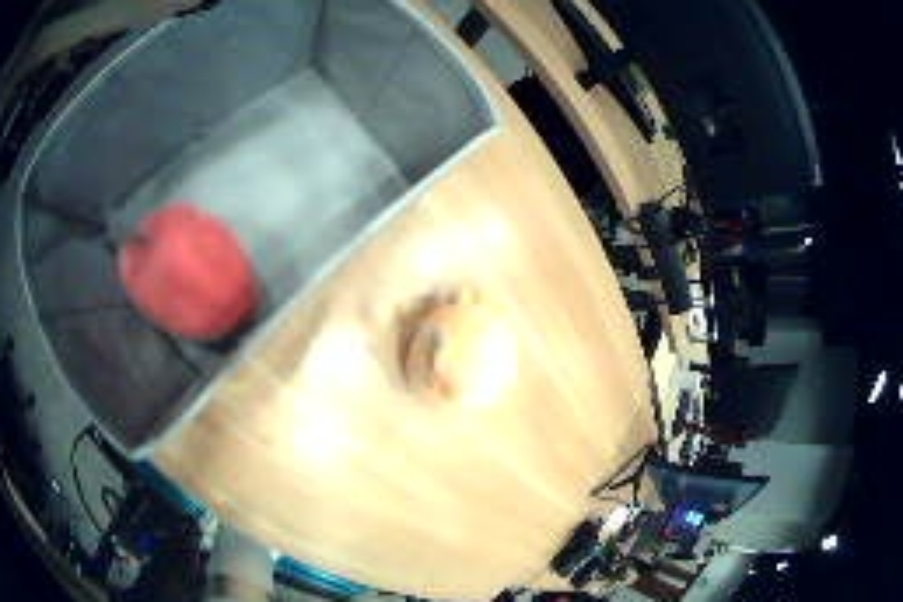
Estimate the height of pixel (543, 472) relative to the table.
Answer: 0 millimeters
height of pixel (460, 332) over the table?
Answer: 77 millimeters
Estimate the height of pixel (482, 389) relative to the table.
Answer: 99 millimeters
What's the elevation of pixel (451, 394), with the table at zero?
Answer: 110 millimeters
